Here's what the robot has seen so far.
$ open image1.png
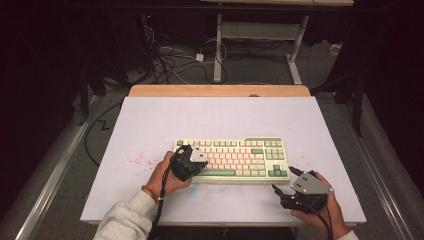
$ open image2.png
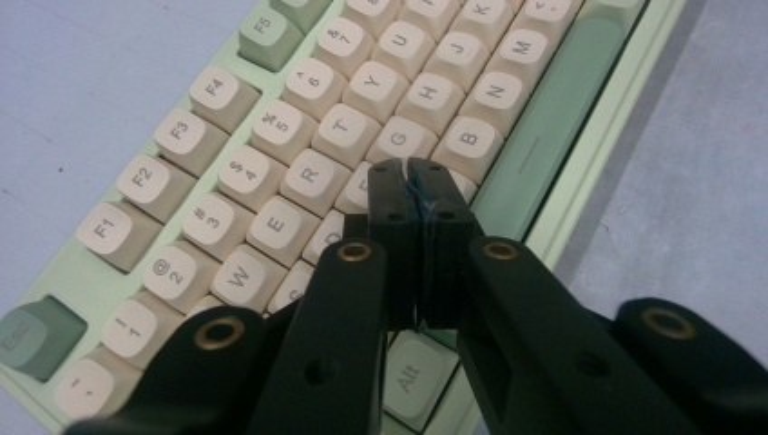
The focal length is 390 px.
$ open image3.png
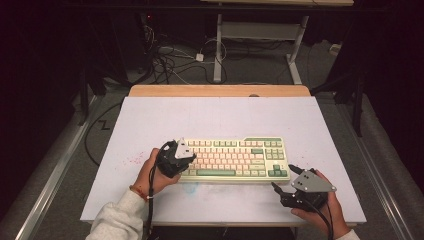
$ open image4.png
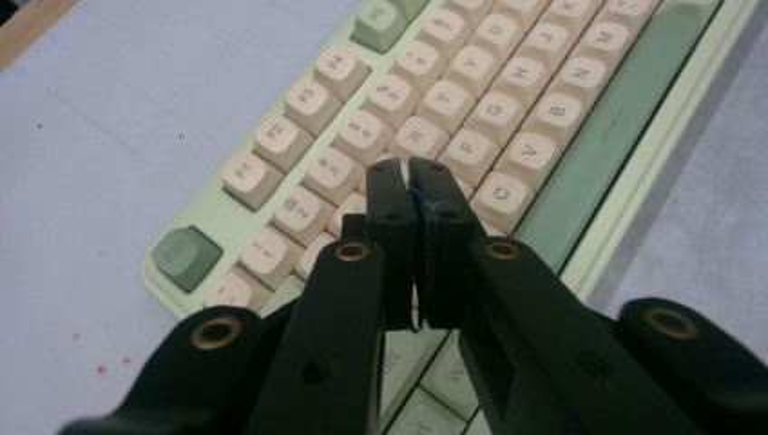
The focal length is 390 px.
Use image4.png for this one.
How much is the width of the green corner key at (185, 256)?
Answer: 2.0 cm
